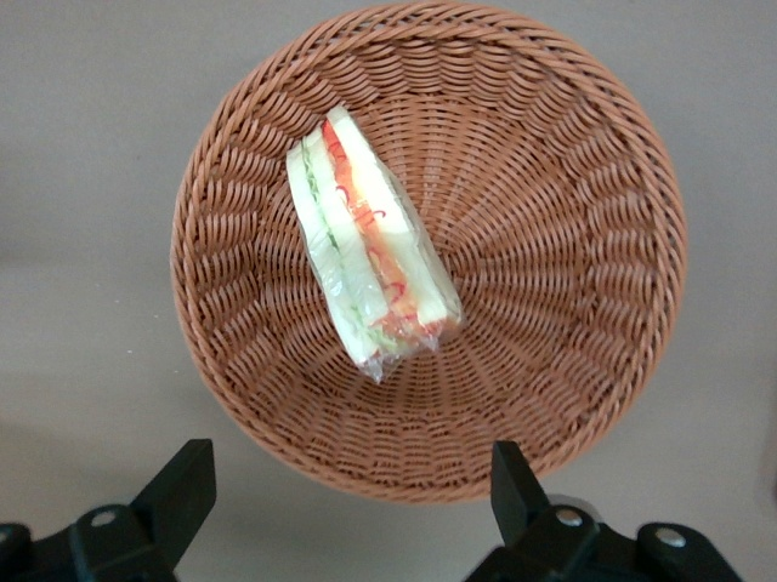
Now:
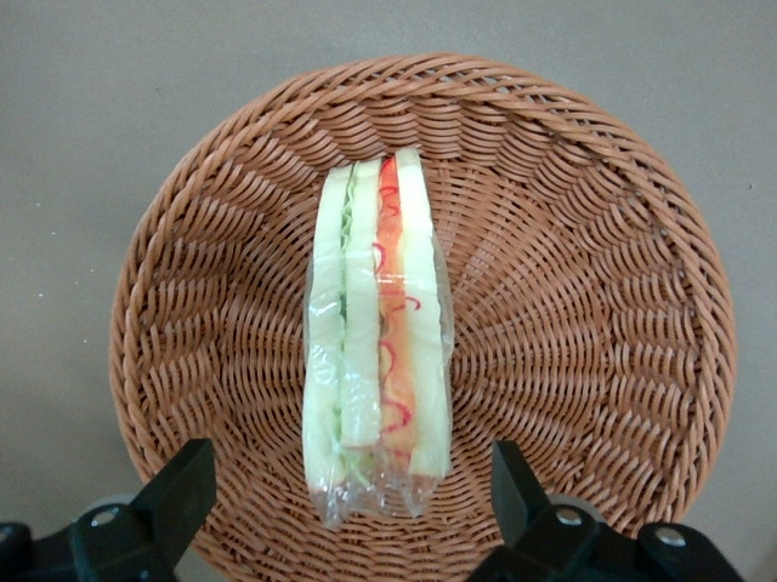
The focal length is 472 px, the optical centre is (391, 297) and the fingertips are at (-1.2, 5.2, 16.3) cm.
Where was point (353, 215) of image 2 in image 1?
[315, 175]
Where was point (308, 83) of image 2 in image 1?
[237, 94]
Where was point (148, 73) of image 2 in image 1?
[126, 148]
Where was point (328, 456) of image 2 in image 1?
[358, 336]
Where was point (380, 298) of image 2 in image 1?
[355, 222]
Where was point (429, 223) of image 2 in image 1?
[370, 154]
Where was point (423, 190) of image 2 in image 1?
[357, 133]
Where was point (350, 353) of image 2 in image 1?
[347, 266]
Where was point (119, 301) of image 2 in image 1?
[183, 319]
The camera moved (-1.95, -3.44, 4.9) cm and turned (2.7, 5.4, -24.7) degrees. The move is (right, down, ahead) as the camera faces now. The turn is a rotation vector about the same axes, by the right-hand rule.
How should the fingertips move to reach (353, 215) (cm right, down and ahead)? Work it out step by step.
In image 1: (315, 175)
Lens distortion: small
With the camera's turn undone = (315, 175) rotated by (-2.7, -5.4, 24.7) degrees = (325, 166)
Disparity in y = 166 - 215 = -49 px
Pixels from centre = 166 - 297 = -131 px
Depth = (focal length * move down - pixels from centre * move ahead) / disparity = (472 * (-3.44) - (-131) * 4.9) / (-49) = (-1623.68 - (-641.9)) / (-49) = -981.78 / (-49) = 20.0 cm
Right of the camera = (x - centre x) * depth / focal length = (353 - 391) * 20.0 / 472 = -1.6 cm
Down from the camera = (y - centre y) * depth / focal length = (215 - 297) * 20.0 / 472 = -3.5 cm
Offset = (right, down, depth) - fingertips = (-1.6, -3.5, 20.0) - (-1.2, 5.2, 16.3) = (-0.4, -8.7, 3.7) cm
Between the fingers? no
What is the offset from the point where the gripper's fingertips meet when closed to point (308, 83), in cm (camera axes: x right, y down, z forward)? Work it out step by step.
In image 1: (237, 94)
Lens distortion: small
With the camera's turn undone = (237, 94) rotated by (-2.7, -5.4, 24.7) degrees = (288, 59)
Disparity in y = 59 - 83 = -24 px
Pixels from centre = 59 - 297 = -238 px
Depth = (focal length * move down - pixels from centre * move ahead) / disparity = (472 * (-3.44) - (-238) * 4.9) / (-24) = (-1623.68 - (-1166.2)) / (-24) = -457.48 / (-24) = 19.1 cm
Right of the camera = (x - centre x) * depth / focal length = (308 - 391) * 19.1 / 472 = -3.4 cm
Down from the camera = (y - centre y) * depth / focal length = (83 - 297) * 19.1 / 472 = -8.7 cm
Offset = (right, down, depth) - fingertips = (-3.4, -8.7, 19.1) - (-1.2, 5.2, 16.3) = (-2.2, -13.9, 2.8) cm
Between the fingers? no
